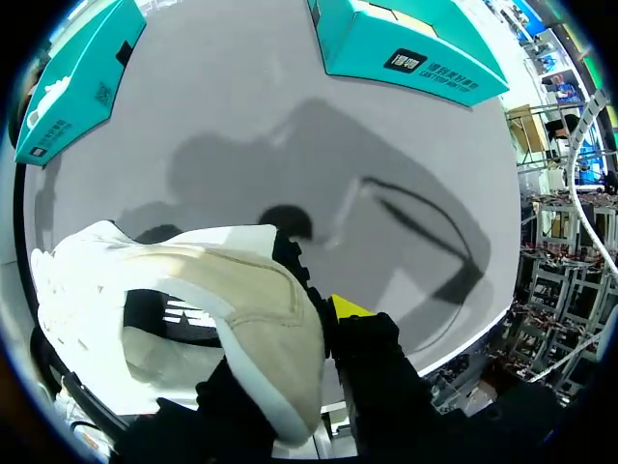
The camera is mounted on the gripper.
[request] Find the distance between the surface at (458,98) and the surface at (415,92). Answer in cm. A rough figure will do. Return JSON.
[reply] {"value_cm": 11}
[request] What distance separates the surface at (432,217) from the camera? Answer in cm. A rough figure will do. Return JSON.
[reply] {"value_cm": 31}
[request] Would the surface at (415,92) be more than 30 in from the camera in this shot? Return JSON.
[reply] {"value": false}
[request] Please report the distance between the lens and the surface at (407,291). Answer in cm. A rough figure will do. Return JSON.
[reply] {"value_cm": 31}
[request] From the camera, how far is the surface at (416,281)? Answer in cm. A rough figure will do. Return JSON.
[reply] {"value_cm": 31}
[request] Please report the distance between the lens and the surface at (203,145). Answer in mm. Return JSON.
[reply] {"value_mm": 236}
